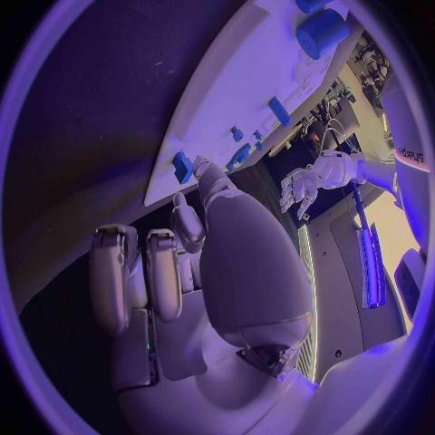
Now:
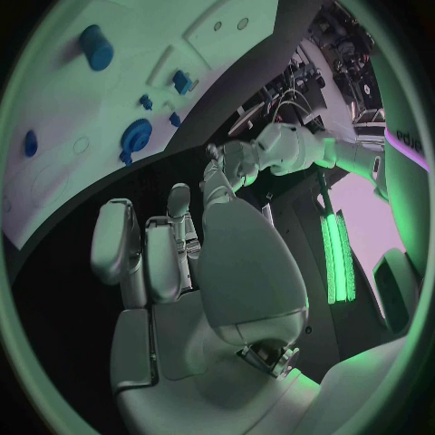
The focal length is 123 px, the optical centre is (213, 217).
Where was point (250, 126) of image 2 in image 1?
[288, 146]
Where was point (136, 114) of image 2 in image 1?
[246, 140]
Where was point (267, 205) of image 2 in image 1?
[304, 226]
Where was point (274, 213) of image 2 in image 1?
[310, 234]
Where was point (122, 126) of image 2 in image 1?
[239, 145]
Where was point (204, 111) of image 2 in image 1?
[268, 139]
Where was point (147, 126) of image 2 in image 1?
[249, 149]
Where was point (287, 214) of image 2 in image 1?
[324, 235]
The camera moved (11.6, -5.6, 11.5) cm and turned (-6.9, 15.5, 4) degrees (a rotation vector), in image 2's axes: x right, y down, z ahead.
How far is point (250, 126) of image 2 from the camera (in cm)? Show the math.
In image 1: (288, 146)
Lens distortion: too large to triangulate
Depth ≈ 184.2 cm
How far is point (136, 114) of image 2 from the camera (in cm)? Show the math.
In image 1: (246, 140)
Lens distortion: too large to triangulate
Depth ≈ 14.1 cm
